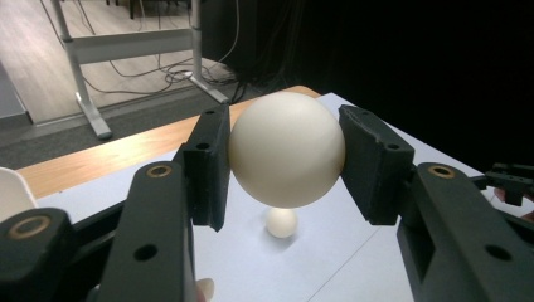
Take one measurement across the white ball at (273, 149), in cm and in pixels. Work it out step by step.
Physical span ≈ 4.4 cm
Edge pixels: (229, 149), (344, 149)
Apparent span = 344 - 229 = 115 px
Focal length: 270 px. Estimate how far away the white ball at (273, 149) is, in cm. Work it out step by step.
Distance = focal length × physical span / apparent span = 270 × 4.4 / 115 = 10.3 cm
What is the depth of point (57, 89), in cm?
179.8
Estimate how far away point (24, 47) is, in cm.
223.9
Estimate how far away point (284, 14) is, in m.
1.587
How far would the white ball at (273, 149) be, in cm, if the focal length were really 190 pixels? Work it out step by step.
Distance = focal length × physical span / apparent span = 190 × 4.4 / 115 = 7.3 cm
